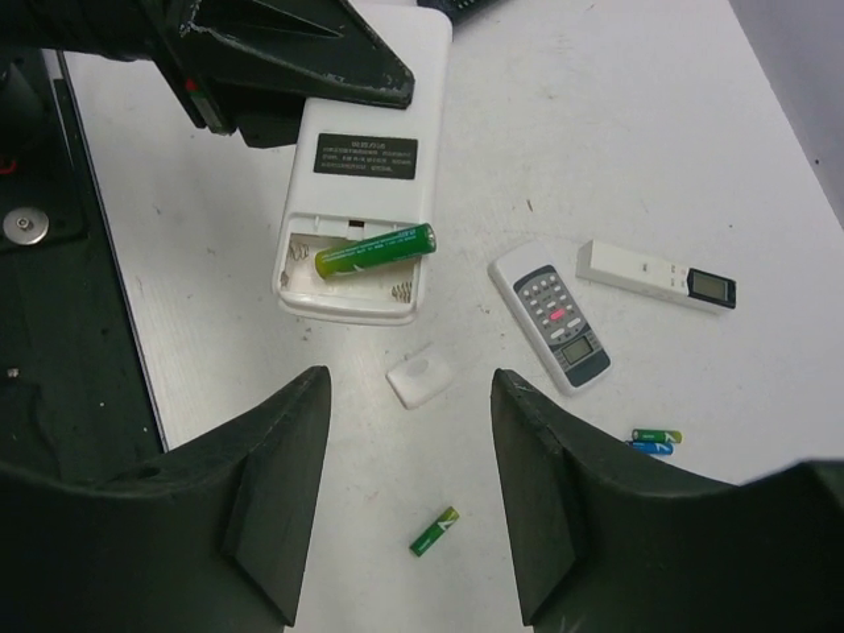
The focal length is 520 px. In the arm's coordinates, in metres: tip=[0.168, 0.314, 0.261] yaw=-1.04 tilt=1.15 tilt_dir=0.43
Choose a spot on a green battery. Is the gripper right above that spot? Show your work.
Green battery: pixel (417, 240)
Going straight down, the gripper lands at: (339, 428)
Gap right in the image ≈ 0.004 m
Gap up in the image ≈ 0.049 m
Image right, in the arm's axes = (cos(yaw), sin(yaw)) = (cos(-1.04), sin(-1.04)) = (0.506, -0.862)
Image up, in the arm's axes = (-sin(yaw), cos(yaw)) = (0.862, 0.506)
Move = gap right × image right + gap up × image up = 0.004 × (0.506, -0.862) + 0.049 × (0.862, 0.506) = (0.044, 0.021) m
New position = tip + move = (0.168, 0.314) + (0.044, 0.021) = (0.212, 0.335) m
Distance to move = √(0.044² + 0.021²) = 0.049 m
Lined up (within 0.02 m)? 0.049 ≥ 0.02, so no
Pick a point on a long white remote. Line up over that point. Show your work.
Long white remote: pixel (541, 302)
Going straight down, the gripper lands at: (339, 428)
Gap right in the image ≈ 0.163 m
Gap up in the image ≈ 0.106 m
Image right, in the arm's axes = (cos(yaw), sin(yaw)) = (cos(-1.04), sin(-1.04)) = (0.506, -0.862)
Image up, in the arm's axes = (-sin(yaw), cos(yaw)) = (0.862, 0.506)
Move = gap right × image right + gap up × image up = 0.163 × (0.506, -0.862) + 0.106 × (0.862, 0.506) = (0.174, -0.087) m
New position = tip + move = (0.168, 0.314) + (0.174, -0.087) = (0.342, 0.227) m
Distance to move = √(0.174² + (-0.087)²) = 0.195 m
Lined up to begin with (within 0.02 m)? 0.195 ≥ 0.02, so no
